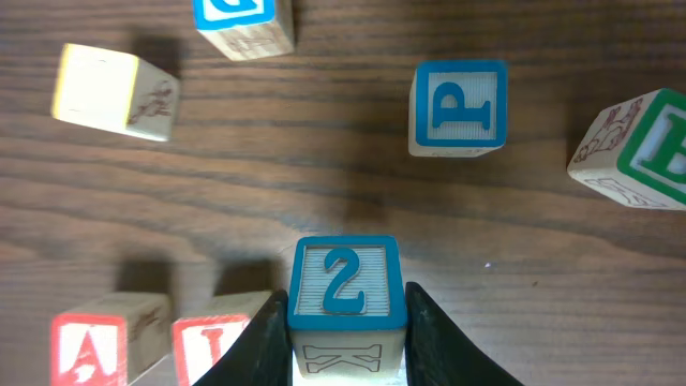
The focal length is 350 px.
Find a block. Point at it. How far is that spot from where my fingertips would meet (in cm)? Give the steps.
Where the fingertips would meet: at (338, 319), depth ≈ 9.5 cm
Block: at (458, 94), depth ≈ 11.6 cm
Forward = object depth - fingertip depth = 11.6 - 9.5 = 2.1 cm
Right of the fingertips ≈ 4.0 cm
Down from the fingertips ≈ -6.7 cm
Total distance = √(forward² + right² + down²) = √(2.1² + 4.0² + (-6.7)²) = 8.1 cm
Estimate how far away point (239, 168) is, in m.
0.156
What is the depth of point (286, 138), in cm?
15.4
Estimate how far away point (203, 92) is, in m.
0.158
